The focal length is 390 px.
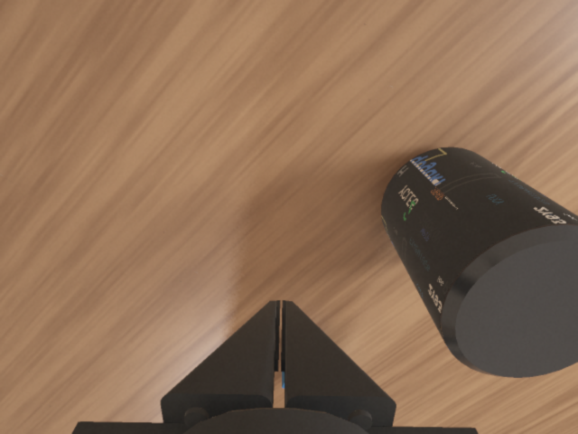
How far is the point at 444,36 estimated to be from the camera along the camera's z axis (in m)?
0.207

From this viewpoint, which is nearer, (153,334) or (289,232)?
(289,232)

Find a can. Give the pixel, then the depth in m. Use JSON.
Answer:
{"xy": [488, 261], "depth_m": 0.140}

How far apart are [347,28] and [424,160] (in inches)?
3.27

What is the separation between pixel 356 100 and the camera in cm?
22.1

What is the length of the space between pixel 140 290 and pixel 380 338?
0.592 ft

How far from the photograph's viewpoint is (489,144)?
0.233 meters

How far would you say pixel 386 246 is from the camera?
26.2 centimetres

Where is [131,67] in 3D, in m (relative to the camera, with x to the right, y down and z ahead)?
(-0.085, -0.081, 0.211)

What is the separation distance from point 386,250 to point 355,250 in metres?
0.021

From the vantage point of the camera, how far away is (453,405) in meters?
0.331

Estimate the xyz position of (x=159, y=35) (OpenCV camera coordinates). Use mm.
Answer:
(-68, -95, 204)

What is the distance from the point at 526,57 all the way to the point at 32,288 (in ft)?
1.123

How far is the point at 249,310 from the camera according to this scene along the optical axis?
0.929 ft

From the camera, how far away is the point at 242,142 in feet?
0.753

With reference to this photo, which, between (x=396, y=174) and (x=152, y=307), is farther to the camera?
(x=152, y=307)

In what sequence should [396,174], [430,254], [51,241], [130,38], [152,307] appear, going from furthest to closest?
[152,307] > [51,241] > [396,174] > [130,38] > [430,254]

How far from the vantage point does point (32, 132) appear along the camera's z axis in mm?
225
